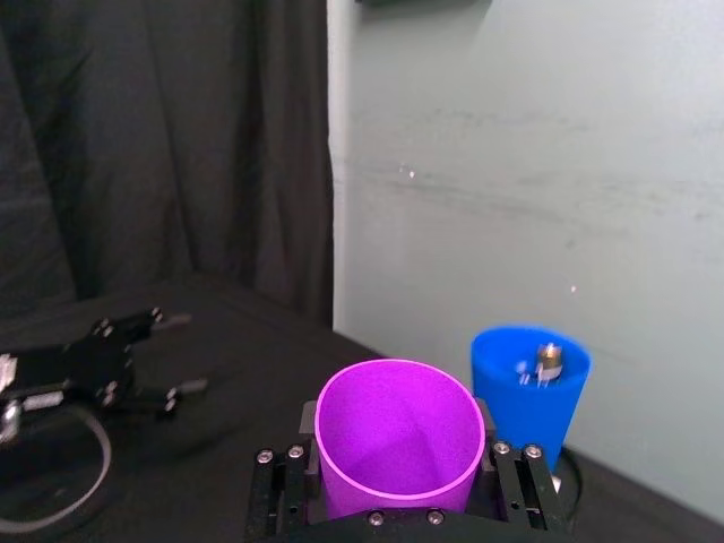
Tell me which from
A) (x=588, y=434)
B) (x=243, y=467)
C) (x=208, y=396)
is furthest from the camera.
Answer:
(x=588, y=434)

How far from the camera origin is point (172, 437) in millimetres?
439

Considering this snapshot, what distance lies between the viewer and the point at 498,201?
2.415 ft

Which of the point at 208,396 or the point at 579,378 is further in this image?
the point at 208,396

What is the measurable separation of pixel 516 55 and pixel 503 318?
42.3cm

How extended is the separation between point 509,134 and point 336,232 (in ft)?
1.460

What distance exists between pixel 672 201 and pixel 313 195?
24.46 inches

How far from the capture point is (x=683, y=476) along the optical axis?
25.47 inches

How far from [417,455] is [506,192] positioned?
624mm

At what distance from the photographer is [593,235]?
645 millimetres

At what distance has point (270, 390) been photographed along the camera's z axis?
513 mm

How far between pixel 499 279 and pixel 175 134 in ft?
2.008

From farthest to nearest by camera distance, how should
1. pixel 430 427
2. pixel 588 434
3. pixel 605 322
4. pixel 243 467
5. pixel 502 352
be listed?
pixel 588 434, pixel 605 322, pixel 243 467, pixel 502 352, pixel 430 427

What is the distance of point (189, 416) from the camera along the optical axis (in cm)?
46.8

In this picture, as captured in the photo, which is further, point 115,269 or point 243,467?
point 115,269

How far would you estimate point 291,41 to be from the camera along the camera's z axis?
82.3cm

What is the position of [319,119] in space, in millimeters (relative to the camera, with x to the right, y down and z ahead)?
(-83, -306, 891)

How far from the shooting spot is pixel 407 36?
0.771 metres

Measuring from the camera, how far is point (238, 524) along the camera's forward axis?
34.8cm

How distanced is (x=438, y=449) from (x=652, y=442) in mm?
674

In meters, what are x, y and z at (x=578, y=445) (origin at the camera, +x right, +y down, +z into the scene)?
(0.370, 0.294, 0.751)

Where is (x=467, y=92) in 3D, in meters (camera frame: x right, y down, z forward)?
(0.174, -0.293, 0.723)

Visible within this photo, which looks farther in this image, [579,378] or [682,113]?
[682,113]
